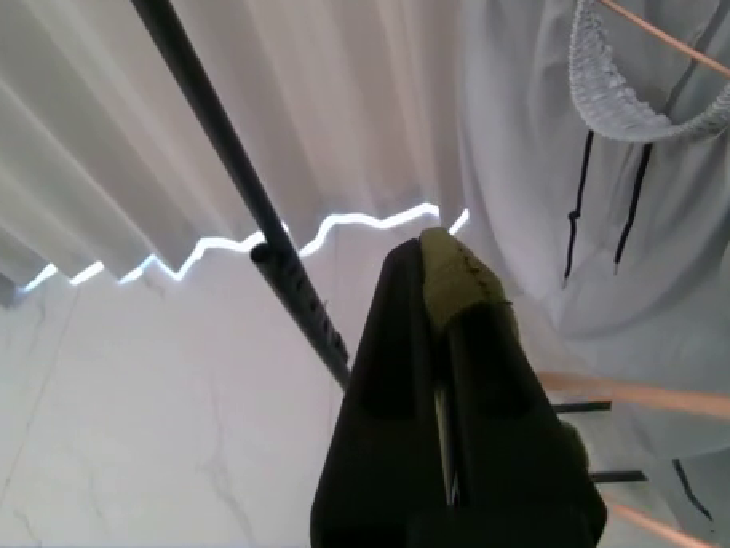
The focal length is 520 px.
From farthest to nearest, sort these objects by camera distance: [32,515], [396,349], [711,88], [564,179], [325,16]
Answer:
1. [32,515]
2. [325,16]
3. [564,179]
4. [711,88]
5. [396,349]

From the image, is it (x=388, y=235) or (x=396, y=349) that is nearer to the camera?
(x=396, y=349)

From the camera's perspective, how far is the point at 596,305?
0.502 m

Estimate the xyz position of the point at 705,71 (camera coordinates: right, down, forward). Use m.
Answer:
(0.212, -0.127, 0.313)

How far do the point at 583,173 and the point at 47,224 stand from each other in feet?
4.788

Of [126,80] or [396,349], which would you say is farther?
[126,80]

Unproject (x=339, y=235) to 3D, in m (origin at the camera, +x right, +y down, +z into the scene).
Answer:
(-0.070, -0.108, 1.476)

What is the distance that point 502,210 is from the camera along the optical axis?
1.761 feet

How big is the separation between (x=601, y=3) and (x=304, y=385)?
1.052 metres

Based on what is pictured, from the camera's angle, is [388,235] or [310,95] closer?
[310,95]

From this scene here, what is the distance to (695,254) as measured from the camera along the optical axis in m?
0.375

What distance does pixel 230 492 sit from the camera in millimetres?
1140

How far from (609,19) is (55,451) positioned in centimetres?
145.6

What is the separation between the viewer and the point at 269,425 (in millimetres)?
1213

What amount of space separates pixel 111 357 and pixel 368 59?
1.027 meters

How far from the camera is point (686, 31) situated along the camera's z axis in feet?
1.064

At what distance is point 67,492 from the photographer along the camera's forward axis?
1.219 metres

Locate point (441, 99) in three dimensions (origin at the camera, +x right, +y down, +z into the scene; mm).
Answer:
(162, -363, 1078)

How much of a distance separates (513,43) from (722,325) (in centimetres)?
27.7

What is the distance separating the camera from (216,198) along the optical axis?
4.530 feet

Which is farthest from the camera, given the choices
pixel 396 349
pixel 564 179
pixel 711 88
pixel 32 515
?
pixel 32 515

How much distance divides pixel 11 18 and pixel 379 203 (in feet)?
2.862

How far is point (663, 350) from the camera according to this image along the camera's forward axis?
1.537ft
